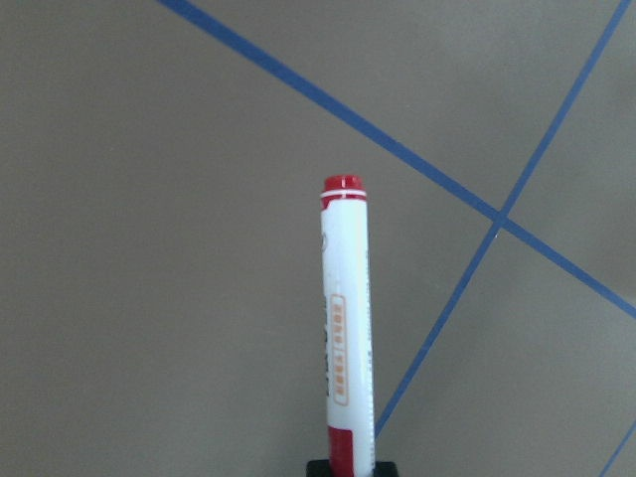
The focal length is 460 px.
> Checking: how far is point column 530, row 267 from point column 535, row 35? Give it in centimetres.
Around 21.3 cm, point to point.
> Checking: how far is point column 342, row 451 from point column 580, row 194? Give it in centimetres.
Around 42.0 cm, point to point.
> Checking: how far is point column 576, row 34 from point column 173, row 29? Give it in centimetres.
Around 33.2 cm, point to point.
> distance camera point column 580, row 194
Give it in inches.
Looks like 17.8 in.
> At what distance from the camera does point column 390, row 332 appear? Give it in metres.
Its depth is about 0.413 m.
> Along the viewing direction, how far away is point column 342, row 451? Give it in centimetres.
13.2 cm or so.
